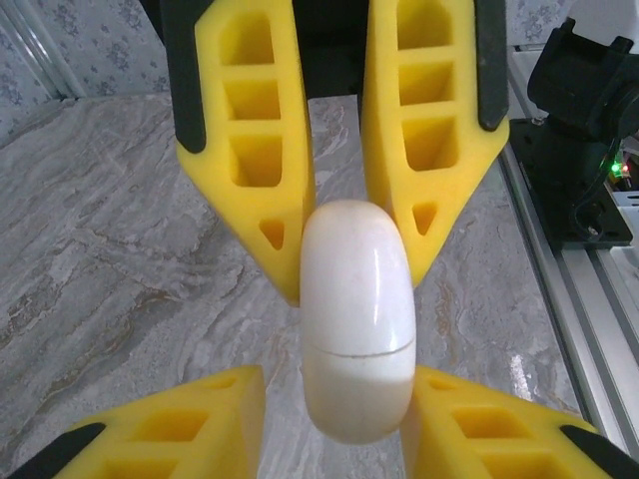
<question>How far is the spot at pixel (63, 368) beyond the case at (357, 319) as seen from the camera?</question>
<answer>0.273 m.</answer>
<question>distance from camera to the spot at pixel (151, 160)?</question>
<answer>0.522 m.</answer>
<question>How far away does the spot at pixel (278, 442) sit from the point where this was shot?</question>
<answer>0.279 m.</answer>
